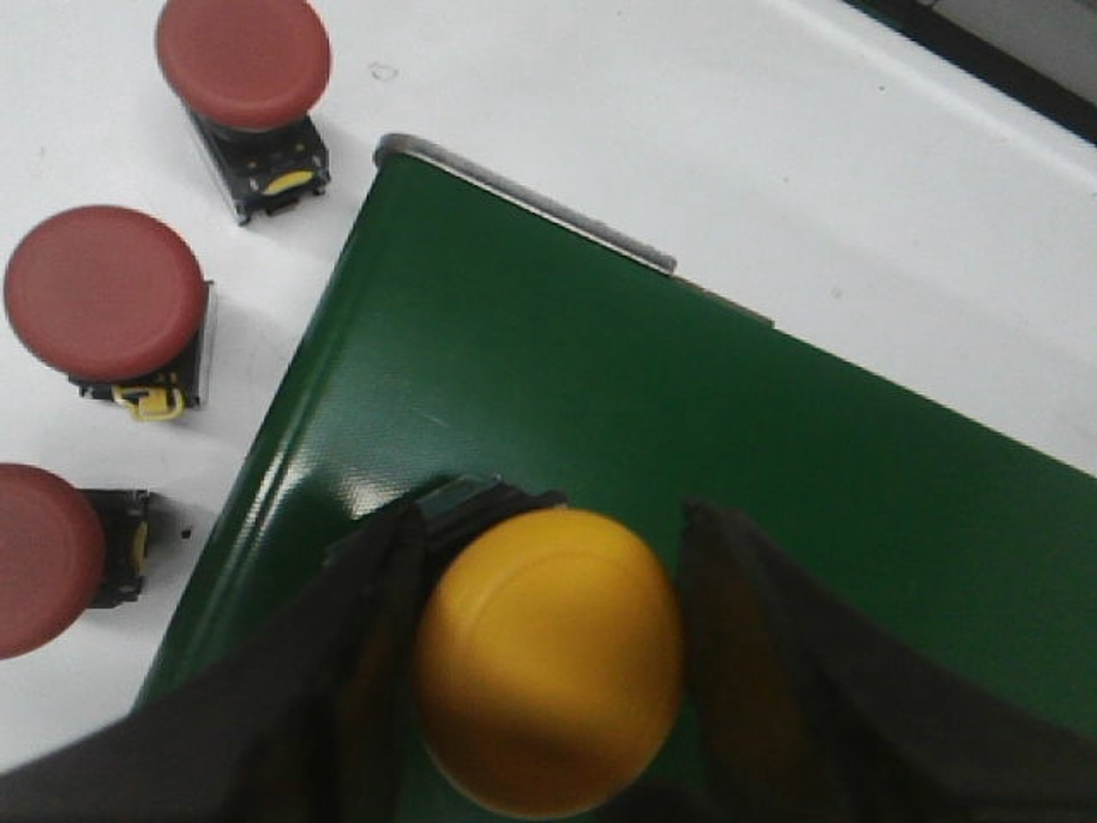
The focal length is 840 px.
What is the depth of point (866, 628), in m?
0.09
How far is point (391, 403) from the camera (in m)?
0.20
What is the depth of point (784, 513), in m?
0.22
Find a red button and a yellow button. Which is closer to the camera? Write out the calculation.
Red button: pixel (52, 532), depth ≈ 16.9 cm
Yellow button: pixel (551, 650), depth ≈ 10.7 cm
Depths: 10.7 < 16.9
Closer: yellow button
